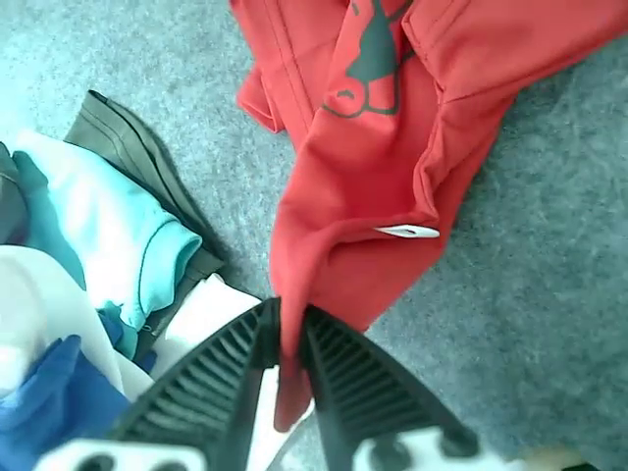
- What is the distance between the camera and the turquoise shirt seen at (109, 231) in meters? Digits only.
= 0.259
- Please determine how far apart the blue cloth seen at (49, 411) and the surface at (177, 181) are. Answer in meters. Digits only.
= 0.154
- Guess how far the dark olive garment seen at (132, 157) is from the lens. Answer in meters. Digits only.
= 0.293
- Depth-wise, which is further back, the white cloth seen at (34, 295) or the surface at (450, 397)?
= surface at (450, 397)
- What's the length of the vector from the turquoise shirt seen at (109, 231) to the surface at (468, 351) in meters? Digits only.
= 0.208
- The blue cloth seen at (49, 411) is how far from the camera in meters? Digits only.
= 0.177
